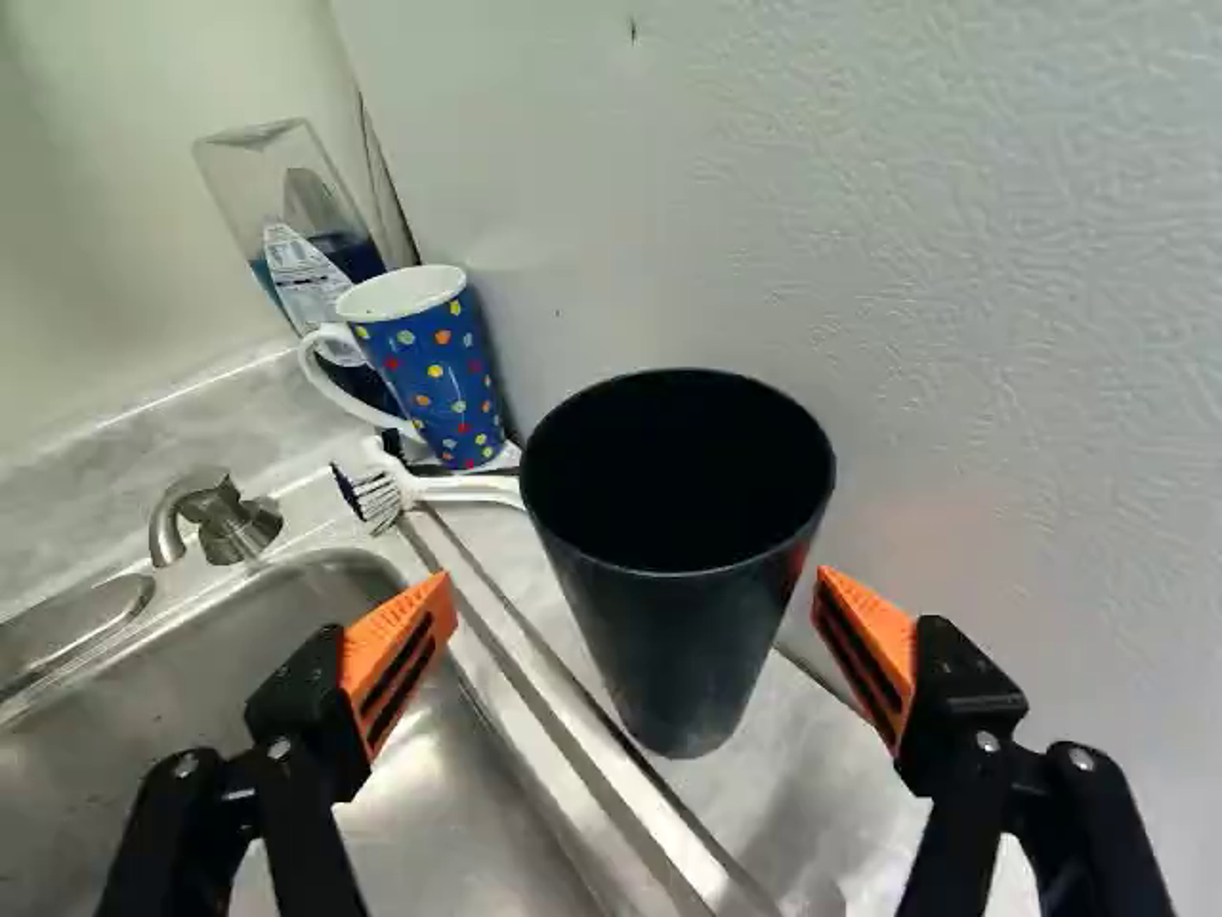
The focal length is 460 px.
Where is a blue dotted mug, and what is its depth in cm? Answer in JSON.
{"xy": [409, 319], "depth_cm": 29.0}
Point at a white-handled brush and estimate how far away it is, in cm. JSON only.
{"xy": [384, 488], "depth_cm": 32.8}
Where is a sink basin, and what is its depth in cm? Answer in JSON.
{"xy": [443, 830], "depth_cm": 21.9}
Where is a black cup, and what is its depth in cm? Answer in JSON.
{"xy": [676, 486], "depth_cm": 18.9}
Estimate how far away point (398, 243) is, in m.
0.386
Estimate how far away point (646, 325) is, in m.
0.211
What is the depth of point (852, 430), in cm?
15.7
